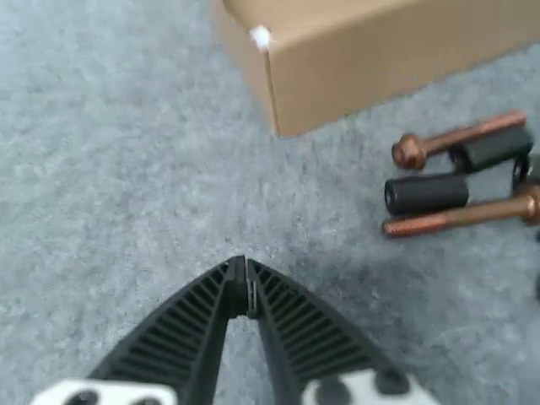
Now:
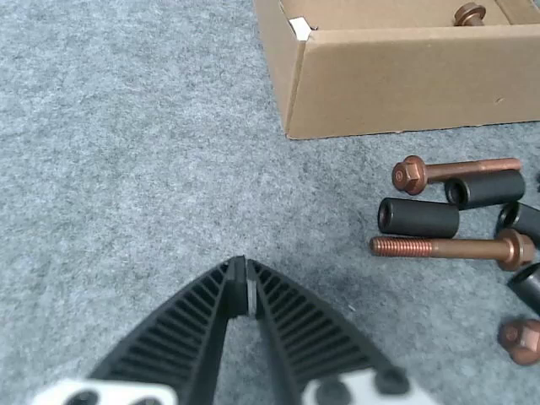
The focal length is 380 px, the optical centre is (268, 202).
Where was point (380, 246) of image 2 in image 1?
[392, 230]
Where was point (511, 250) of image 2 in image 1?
[531, 203]
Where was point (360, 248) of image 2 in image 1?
[374, 235]
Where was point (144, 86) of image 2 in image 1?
[141, 129]
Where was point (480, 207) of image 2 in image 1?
[491, 167]
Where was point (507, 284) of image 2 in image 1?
[536, 239]
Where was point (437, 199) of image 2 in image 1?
[443, 168]
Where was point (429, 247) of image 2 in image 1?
[443, 220]
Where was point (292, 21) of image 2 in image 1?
[251, 31]
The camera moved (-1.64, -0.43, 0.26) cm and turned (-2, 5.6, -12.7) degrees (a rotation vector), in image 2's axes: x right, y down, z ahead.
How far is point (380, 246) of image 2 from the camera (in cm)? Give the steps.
Same point in image 1: (392, 230)
Lens distortion: small
Corrected for the turn = (392, 230) rotated by (2, -5.6, 12.7) degrees = (345, 238)
Parallax in x = 345 - 380 = -35 px
Pixels from centre = 345 - 268 = 77 px
Depth = (focal length * move right - pixels from centre * move ahead) / parallax = (380 * (-1.64) - 77 * 0.26) / (-35) = (-623.2 - 20.02) / (-35) = -643.22 / (-35) = 18.4 cm
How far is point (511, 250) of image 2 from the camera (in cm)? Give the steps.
Same point in image 1: (531, 203)
Lens distortion: small
Corrected for the turn = (531, 203) rotated by (2, -5.6, 12.7) degrees = (475, 241)
Parallax in x = 475 - 511 = -36 px
Pixels from centre = 475 - 268 = 207 px
Depth = (focal length * move right - pixels from centre * move ahead) / parallax = (380 * (-1.64) - 207 * 0.26) / (-36) = (-623.2 - 53.82) / (-36) = -677.02 / (-36) = 18.8 cm
